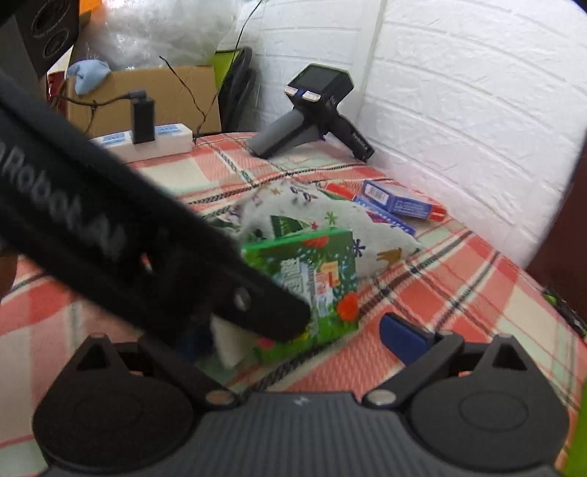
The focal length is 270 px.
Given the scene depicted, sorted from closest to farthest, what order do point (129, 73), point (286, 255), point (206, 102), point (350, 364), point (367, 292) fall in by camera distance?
point (286, 255)
point (350, 364)
point (367, 292)
point (129, 73)
point (206, 102)

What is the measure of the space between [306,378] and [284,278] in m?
0.06

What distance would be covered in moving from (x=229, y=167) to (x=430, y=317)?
276 mm

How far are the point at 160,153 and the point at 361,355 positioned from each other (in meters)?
0.34

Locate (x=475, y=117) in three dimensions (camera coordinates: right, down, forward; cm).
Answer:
(24.5, -19.3, 28.9)

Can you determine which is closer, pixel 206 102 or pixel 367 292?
pixel 367 292

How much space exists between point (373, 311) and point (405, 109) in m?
0.35

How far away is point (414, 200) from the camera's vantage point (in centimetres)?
26.1

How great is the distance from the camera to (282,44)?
498mm

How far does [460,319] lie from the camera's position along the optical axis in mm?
185

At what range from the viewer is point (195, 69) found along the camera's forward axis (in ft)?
1.46

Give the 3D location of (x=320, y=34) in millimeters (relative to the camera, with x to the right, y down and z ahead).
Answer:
(42, -445, 419)

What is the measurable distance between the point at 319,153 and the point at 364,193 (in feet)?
0.52

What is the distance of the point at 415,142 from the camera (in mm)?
376

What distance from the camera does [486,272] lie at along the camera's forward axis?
0.811 ft

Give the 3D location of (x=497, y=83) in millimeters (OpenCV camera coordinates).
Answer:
(268, -233, 243)

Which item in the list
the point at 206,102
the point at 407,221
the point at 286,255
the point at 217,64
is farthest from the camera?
the point at 217,64

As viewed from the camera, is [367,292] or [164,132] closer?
[367,292]

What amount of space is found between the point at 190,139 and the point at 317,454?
0.38m

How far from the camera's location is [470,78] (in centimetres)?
26.9

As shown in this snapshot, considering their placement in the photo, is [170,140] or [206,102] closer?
[170,140]

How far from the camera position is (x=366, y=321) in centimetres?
17.1

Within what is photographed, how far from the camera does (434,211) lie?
27.6 centimetres
